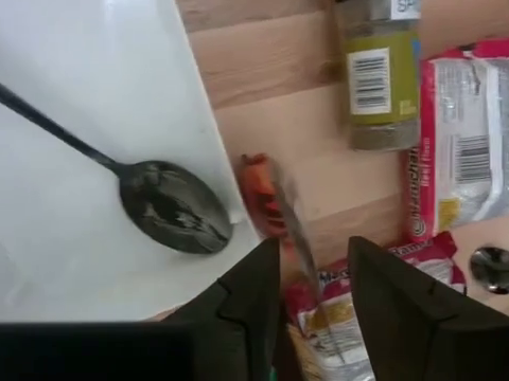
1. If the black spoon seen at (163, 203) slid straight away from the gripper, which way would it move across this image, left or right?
left
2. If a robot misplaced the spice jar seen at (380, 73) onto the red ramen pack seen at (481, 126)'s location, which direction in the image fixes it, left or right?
left
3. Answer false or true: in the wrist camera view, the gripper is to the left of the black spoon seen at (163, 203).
false
